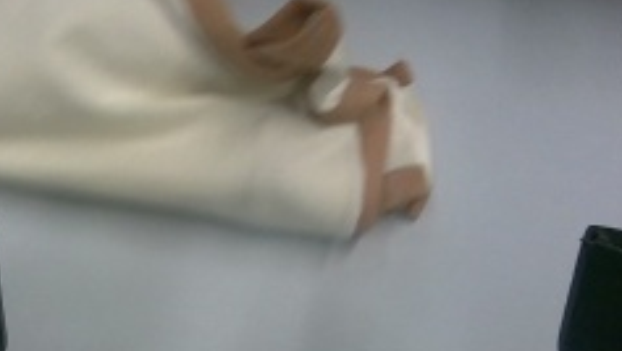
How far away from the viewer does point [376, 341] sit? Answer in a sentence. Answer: From the lens, point [376, 341] is about 18 centimeters away.
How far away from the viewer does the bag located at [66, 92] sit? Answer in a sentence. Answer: From the lens, the bag located at [66, 92] is about 17 centimeters away.
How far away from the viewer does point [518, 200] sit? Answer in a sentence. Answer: From the lens, point [518, 200] is about 22 centimeters away.
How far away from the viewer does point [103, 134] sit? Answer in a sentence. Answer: From the lens, point [103, 134] is about 18 centimeters away.
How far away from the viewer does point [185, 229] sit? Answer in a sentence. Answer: From the lens, point [185, 229] is about 19 centimeters away.
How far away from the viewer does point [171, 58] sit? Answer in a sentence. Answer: From the lens, point [171, 58] is about 18 centimeters away.
